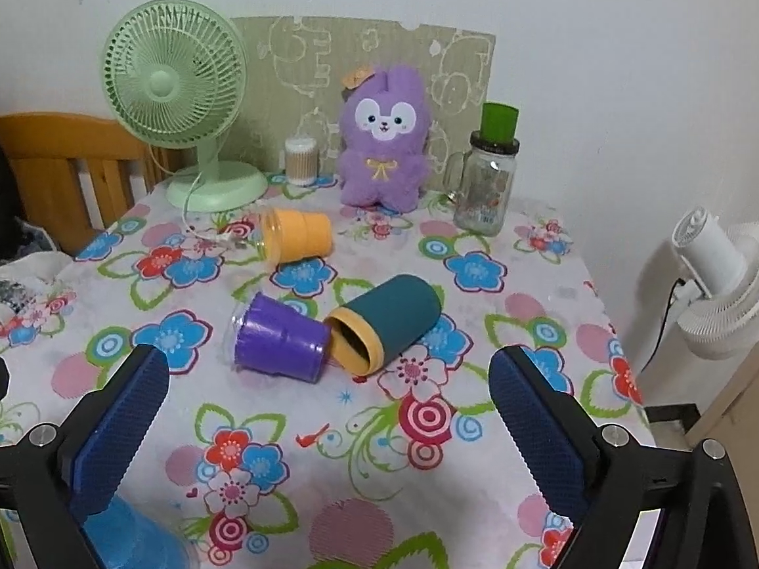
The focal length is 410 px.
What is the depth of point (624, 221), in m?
0.645
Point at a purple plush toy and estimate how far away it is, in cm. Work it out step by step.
Location: (387, 119)
Opposite edges: (342, 136), (426, 140)
Size in pixels = sqrt((426 - 342)^2 + (140 - 136)^2) = 84 px
Physical size ≈ 12.8 cm
Distance from the camera = focal length * physical size / size in pixels = 410 * 12.8 / 84 = 62.5 cm
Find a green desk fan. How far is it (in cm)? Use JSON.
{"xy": [175, 66], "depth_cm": 45.6}
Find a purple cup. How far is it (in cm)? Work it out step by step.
Location: (278, 342)
Opposite edges: (233, 325), (325, 350)
Size in pixels = sqrt((325 - 233)^2 + (350 - 325)^2) = 95 px
Physical size ≈ 7.7 cm
Distance from the camera = focal length * physical size / size in pixels = 410 * 7.7 / 95 = 33.2 cm
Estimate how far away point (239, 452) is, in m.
0.281
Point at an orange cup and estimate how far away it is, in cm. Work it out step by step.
Location: (292, 235)
Opposite edges: (296, 210), (297, 260)
Size in pixels = sqrt((297 - 296)^2 + (260 - 210)^2) = 50 px
Physical size ≈ 5.8 cm
Distance from the camera = focal length * physical size / size in pixels = 410 * 5.8 / 50 = 47.6 cm
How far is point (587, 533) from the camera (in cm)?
4.1
